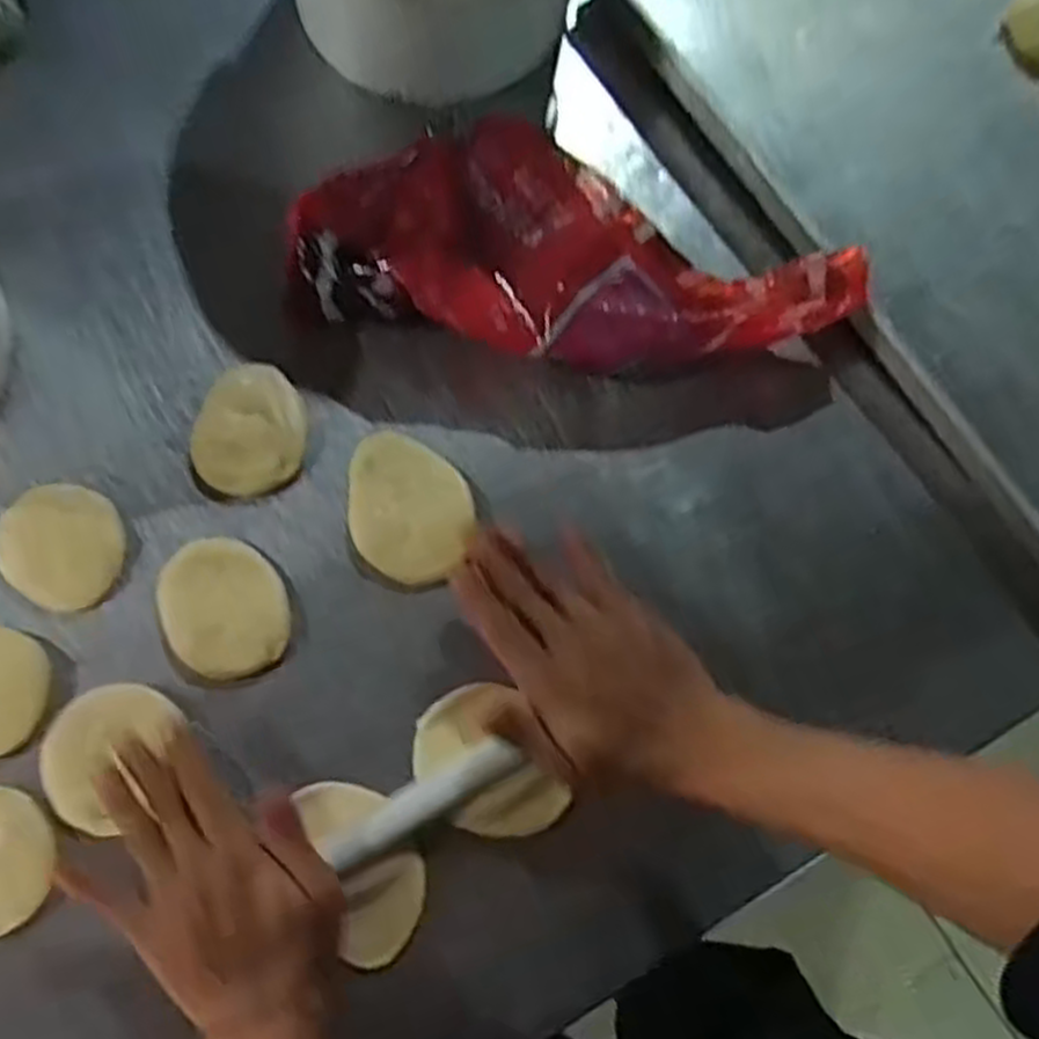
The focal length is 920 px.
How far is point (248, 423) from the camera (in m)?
0.551
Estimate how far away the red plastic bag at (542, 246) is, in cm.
55.4
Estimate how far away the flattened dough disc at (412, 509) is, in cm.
55.1
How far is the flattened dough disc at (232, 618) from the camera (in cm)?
52.9
